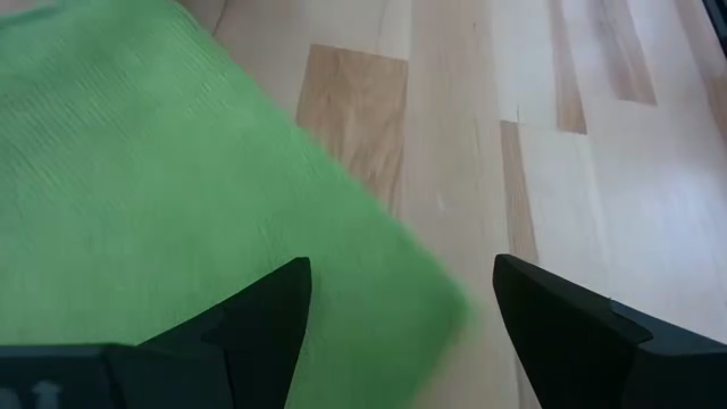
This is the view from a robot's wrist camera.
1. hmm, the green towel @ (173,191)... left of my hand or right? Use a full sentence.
Compared with the jaws, the green towel @ (173,191) is off to the left.
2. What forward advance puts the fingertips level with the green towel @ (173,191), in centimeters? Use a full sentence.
Looking down the gripper's axis, the fingertips are behind the green towel @ (173,191) by 1.7 centimetres.
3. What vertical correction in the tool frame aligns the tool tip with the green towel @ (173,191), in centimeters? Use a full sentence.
In the wrist camera image, the vertical offset of the green towel @ (173,191) from the gripper's pointing line is 2.0 centimetres up.
